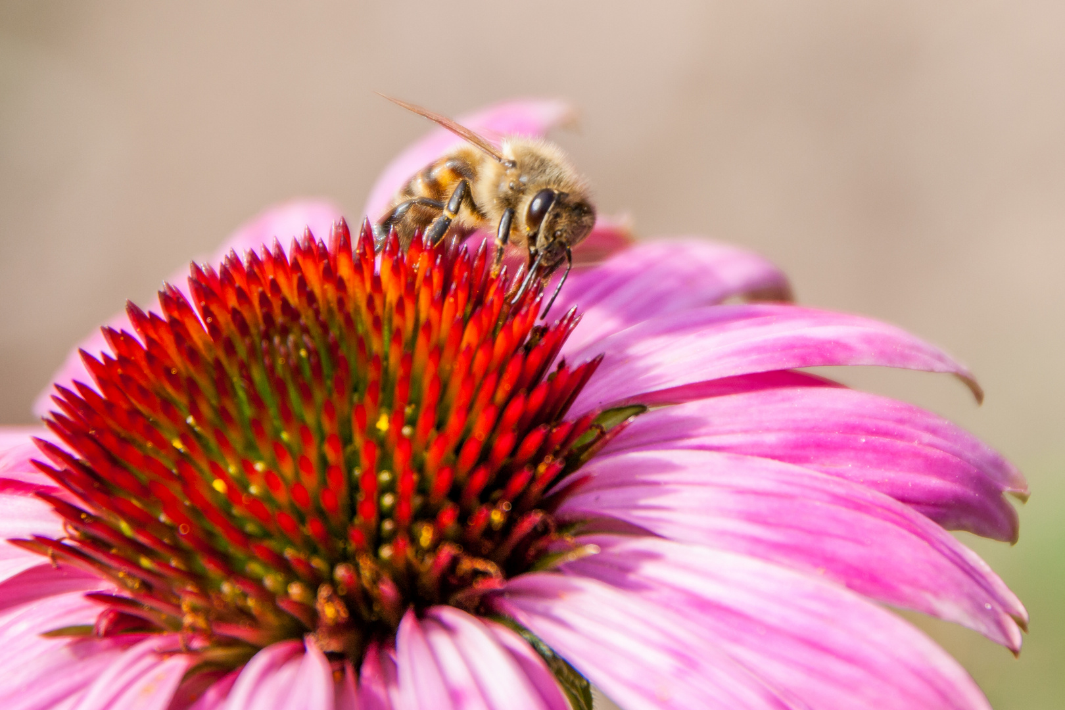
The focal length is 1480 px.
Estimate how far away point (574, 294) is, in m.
0.111
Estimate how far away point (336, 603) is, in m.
0.079
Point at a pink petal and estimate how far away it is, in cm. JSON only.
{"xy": [801, 529], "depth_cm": 7.8}
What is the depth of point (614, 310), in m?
0.108
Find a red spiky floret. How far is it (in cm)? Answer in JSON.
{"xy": [315, 447], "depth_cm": 8.3}
